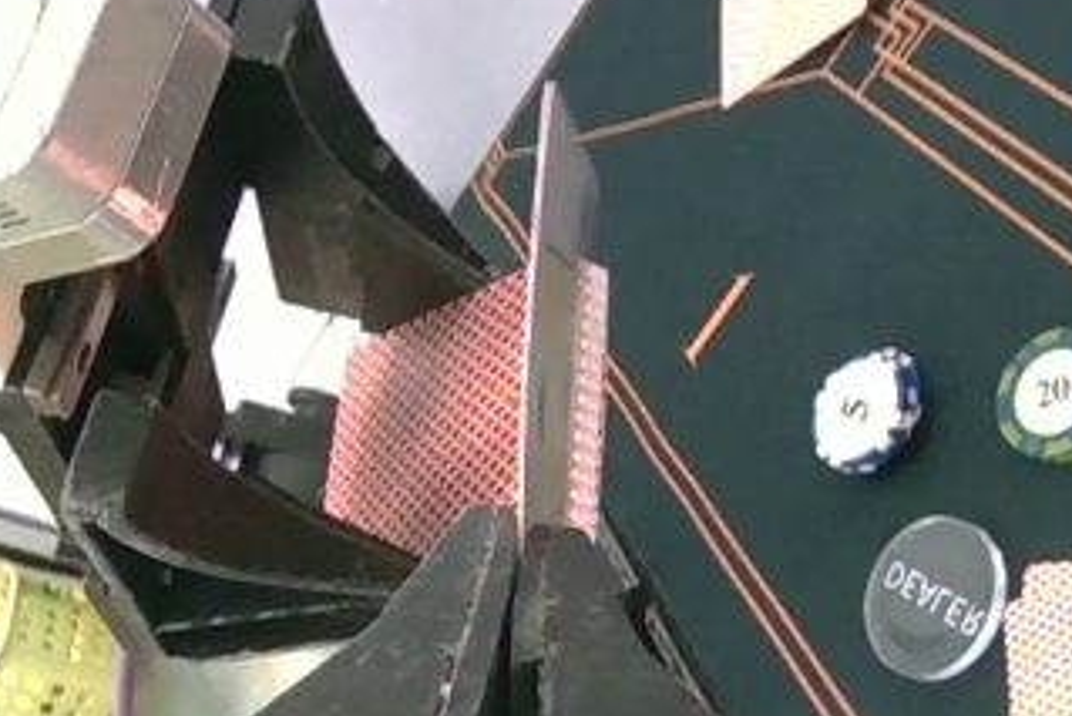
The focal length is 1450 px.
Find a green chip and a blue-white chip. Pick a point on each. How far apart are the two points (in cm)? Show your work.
Green chip: pixel (1063, 391), depth ~ 42.3 cm
Blue-white chip: pixel (865, 408), depth ~ 47.8 cm
Offset in the image plane ~ 4.8 cm
Depth offset = 47.8 - 42.3 = 5.5 cm
Straight-line distance = sqrt(offset in the image plane**2 + depth offset**2) = sqrt(4.8**2 + 5.5**2) = 7.3 cm
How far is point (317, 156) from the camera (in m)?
0.288
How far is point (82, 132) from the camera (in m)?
0.188
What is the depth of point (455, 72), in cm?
81.9
